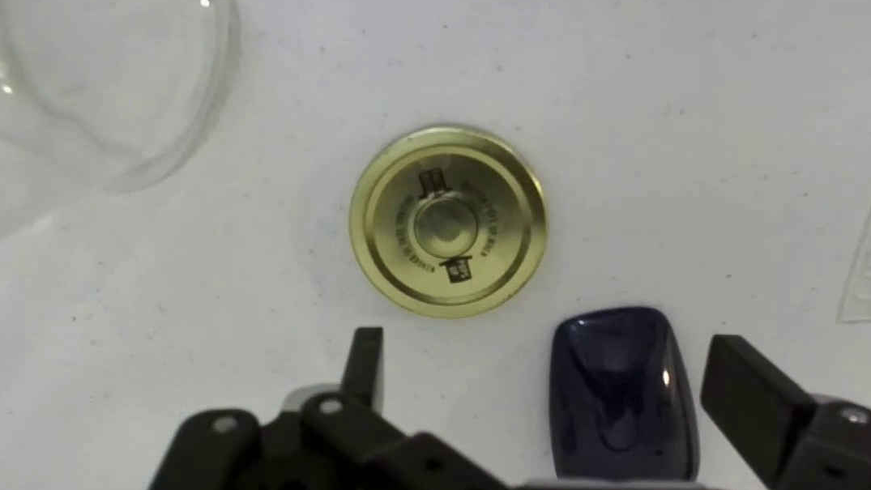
### How far back from the lens is the gold lid, in inches? No need to be exact.
8 inches.

### Test: the gold lid width greater than 4 inches? True or false?
False.

